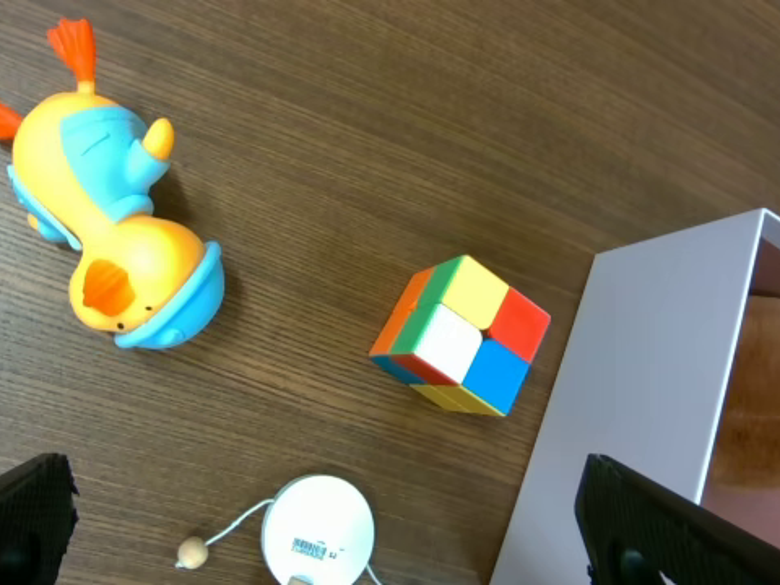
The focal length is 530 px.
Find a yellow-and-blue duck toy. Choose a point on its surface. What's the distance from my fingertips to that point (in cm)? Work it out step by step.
Where the fingertips would meet: pixel (322, 480), depth ≈ 9.5 cm
Yellow-and-blue duck toy: pixel (90, 156), depth ≈ 18.5 cm
Ahead = object depth − fingertip depth = 18.5 − 9.5 = 9.0 cm
Right of the fingertips ≈ -8.3 cm
Down from the fingertips ≈ -8.2 cm
Total distance = √(ahead² + right² + down²) = √(9.0² + (-8.3)² + (-8.2)²) = 14.7 cm
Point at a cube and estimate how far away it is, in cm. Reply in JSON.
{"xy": [459, 342], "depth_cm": 21.5}
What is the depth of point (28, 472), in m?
0.083
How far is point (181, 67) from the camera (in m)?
0.252
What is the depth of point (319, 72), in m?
0.273
